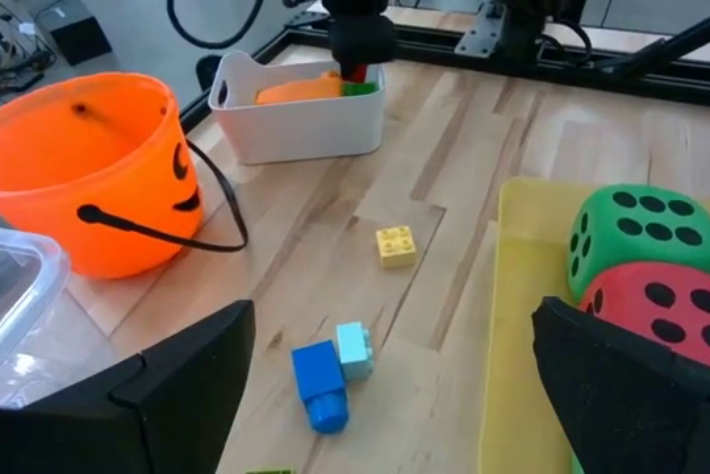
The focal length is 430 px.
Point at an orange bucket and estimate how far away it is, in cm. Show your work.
Location: (78, 150)
Endpoints: (48, 87), (102, 277)
Size in pixels = sqrt((102 - 48)^2 + (277 - 87)^2) = 198 px
Real size ≈ 19.3 cm
Depth = focal length * real size / size in pixels = 430 * 19.3 / 198 = 41.9 cm
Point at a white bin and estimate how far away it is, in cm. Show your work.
Location: (329, 127)
Endpoints: (210, 104), (382, 122)
Size in pixels = sqrt((382 - 210)^2 + (122 - 104)^2) = 173 px
Real size ≈ 19.5 cm
Depth = focal length * real size / size in pixels = 430 * 19.5 / 173 = 48.5 cm
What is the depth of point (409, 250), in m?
0.39
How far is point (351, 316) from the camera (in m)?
0.37
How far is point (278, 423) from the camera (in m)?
0.32
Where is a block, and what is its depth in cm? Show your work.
Location: (353, 336)
Endpoints: (352, 323), (359, 379)
Size in pixels = sqrt((359 - 352)^2 + (379 - 323)^2) = 56 px
Real size ≈ 4.2 cm
Depth = focal length * real size / size in pixels = 430 * 4.2 / 56 = 32.2 cm
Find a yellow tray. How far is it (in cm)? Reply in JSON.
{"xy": [525, 448], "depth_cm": 28.8}
